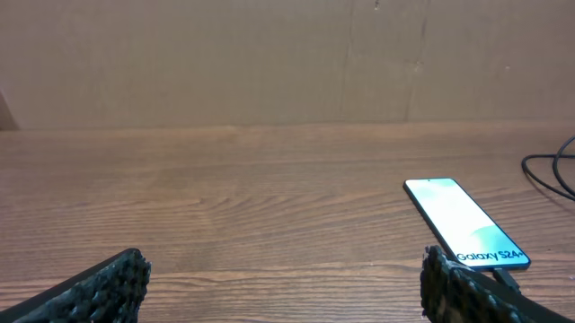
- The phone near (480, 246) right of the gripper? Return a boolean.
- true
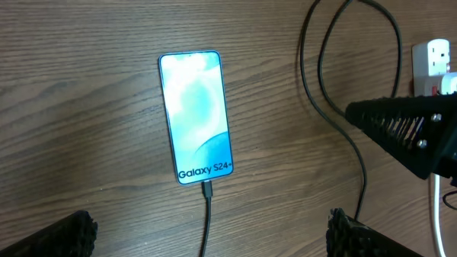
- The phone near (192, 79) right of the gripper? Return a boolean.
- false
